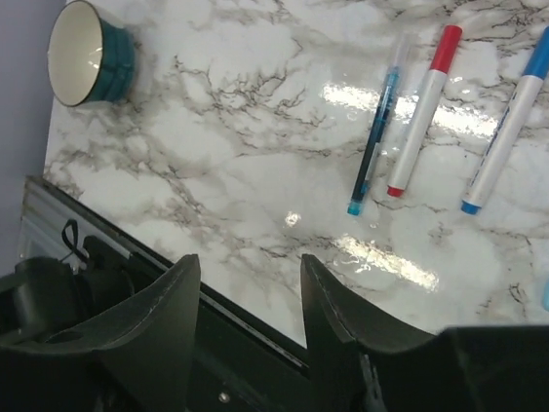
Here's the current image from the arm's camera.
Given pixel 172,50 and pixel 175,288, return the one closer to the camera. Going with pixel 175,288.
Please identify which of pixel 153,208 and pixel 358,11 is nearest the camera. It's pixel 358,11.
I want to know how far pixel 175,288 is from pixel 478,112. I'd say 24.6cm.
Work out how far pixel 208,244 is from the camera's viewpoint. Close to 40.5cm.
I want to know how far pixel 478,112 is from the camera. Close to 26.4cm.
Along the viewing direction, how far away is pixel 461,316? Close to 27.5cm.
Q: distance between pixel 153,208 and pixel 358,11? I'd say 29.9cm.
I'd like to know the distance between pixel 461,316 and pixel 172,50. Somewhere around 38.2cm.
